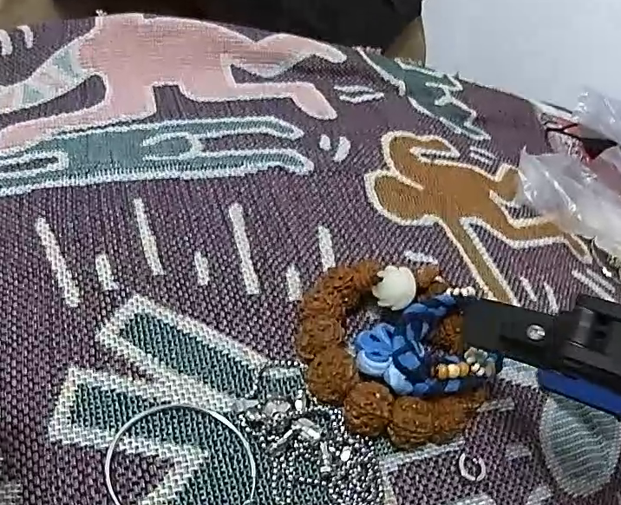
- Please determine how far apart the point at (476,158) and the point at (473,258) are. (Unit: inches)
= 5.3
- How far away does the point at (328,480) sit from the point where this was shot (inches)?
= 6.9
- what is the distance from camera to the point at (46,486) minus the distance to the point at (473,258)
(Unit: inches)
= -6.3
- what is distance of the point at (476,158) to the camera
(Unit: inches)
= 16.0
